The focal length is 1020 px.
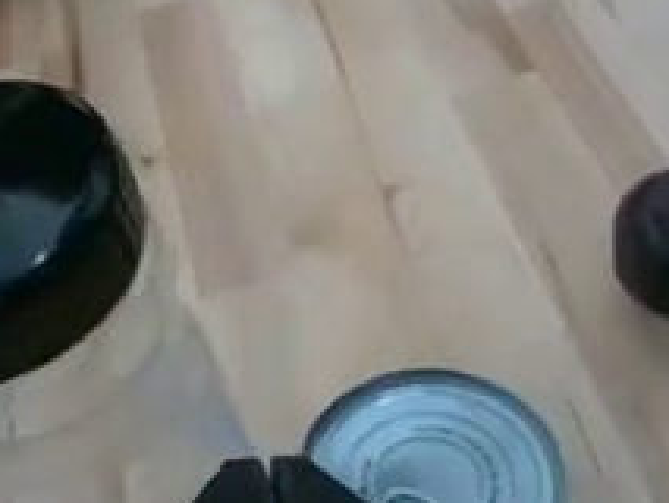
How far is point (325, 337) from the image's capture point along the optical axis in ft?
1.350

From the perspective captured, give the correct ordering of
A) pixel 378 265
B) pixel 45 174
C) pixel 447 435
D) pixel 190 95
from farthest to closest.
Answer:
1. pixel 190 95
2. pixel 378 265
3. pixel 447 435
4. pixel 45 174

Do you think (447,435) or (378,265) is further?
(378,265)

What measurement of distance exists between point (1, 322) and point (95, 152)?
0.122 ft

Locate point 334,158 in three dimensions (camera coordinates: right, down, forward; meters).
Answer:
(-0.002, -0.042, 0.478)

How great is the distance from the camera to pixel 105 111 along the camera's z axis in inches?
20.56

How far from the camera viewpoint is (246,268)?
0.440 meters

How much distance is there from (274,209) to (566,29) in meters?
0.169

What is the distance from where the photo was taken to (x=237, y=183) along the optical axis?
475 mm

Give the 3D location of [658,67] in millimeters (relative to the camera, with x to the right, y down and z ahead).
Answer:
(142, -81, 488)

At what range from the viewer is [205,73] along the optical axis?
0.530 meters

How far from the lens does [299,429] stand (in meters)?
0.384

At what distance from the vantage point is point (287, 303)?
1.393 feet

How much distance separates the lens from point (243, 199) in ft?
1.536

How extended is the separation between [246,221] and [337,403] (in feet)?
0.428

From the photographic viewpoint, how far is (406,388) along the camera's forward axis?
14.00 inches

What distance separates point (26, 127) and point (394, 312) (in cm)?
24.5

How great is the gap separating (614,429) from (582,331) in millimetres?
43

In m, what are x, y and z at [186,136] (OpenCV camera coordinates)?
(-0.074, -0.056, 0.501)

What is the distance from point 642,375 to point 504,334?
51 millimetres

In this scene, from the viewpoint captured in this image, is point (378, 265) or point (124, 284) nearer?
point (124, 284)

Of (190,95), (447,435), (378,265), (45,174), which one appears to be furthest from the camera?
(190,95)
